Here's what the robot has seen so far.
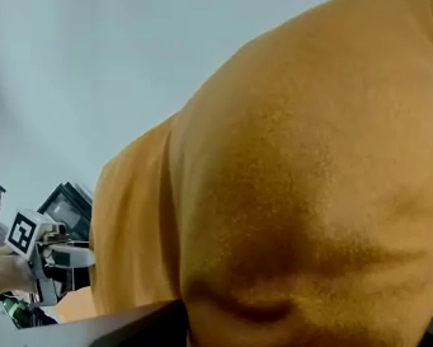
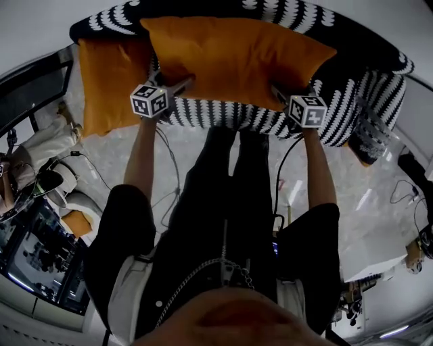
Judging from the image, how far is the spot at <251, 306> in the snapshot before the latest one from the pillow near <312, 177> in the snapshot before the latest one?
5.8 centimetres
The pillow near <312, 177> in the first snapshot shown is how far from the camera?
6.3 centimetres
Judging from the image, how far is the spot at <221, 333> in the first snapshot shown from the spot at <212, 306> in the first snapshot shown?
1.3 centimetres
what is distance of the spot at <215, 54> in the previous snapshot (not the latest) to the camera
32.1 centimetres
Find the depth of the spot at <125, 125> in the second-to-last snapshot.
59.6 centimetres
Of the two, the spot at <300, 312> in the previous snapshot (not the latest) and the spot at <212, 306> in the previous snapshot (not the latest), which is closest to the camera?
The spot at <300, 312> in the previous snapshot (not the latest)
